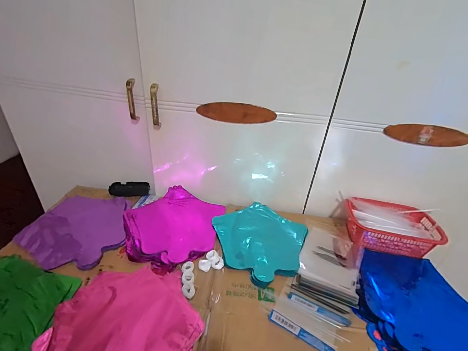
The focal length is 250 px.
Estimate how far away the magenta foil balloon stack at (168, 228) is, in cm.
63.8
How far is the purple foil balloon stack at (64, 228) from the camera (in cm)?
59.6
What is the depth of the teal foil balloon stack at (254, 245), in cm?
61.7
